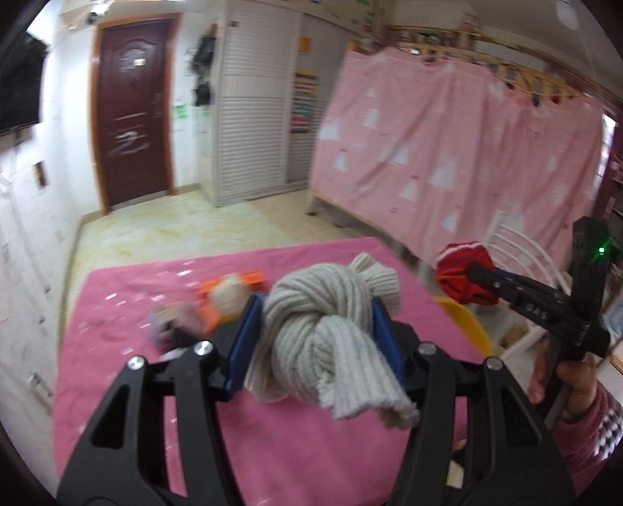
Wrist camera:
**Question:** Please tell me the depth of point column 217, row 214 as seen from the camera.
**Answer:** The estimated depth of point column 217, row 214 from the camera is 2.04 meters.

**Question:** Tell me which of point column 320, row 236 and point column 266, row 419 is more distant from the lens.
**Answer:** Between point column 320, row 236 and point column 266, row 419, the object deeper in the scene is point column 320, row 236.

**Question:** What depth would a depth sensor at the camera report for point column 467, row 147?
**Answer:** In this image, the depth of point column 467, row 147 is roughly 1.14 meters.

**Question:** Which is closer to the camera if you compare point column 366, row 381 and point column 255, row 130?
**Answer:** Comparing point column 366, row 381 with point column 255, row 130, the nearer to the camera is point column 366, row 381.

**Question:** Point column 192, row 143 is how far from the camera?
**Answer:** Point column 192, row 143 has a depth from the camera of 2.17 meters.

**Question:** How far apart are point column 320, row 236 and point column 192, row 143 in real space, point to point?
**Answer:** A straight line from point column 320, row 236 to point column 192, row 143 would be 1.72 meters long.

